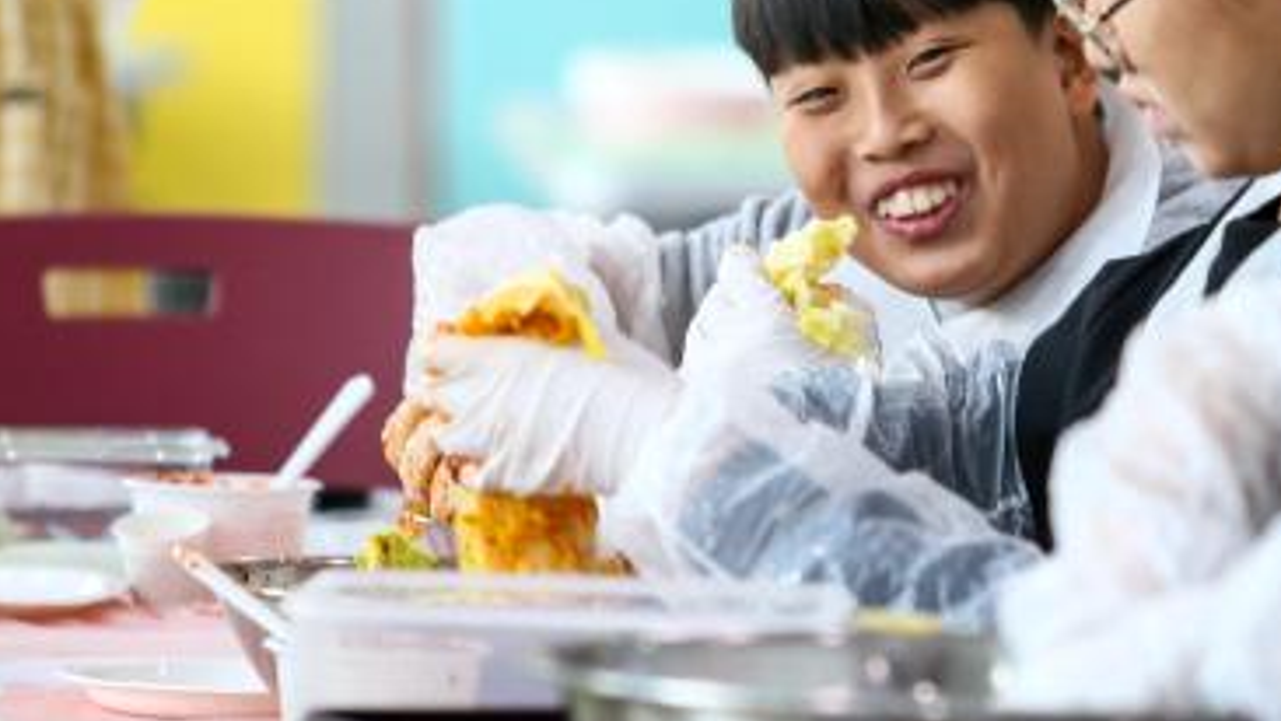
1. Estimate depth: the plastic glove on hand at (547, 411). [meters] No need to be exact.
3.4 meters
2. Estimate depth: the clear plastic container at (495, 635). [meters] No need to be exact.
2.8 meters
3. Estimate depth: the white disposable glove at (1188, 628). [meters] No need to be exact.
2.7 meters
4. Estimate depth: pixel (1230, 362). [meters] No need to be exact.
2.9 meters
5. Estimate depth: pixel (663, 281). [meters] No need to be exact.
4.2 meters
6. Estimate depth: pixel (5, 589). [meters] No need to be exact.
3.8 meters
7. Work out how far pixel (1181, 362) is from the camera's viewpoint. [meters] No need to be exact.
2.9 meters
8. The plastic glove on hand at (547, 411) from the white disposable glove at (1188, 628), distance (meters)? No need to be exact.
0.8 meters
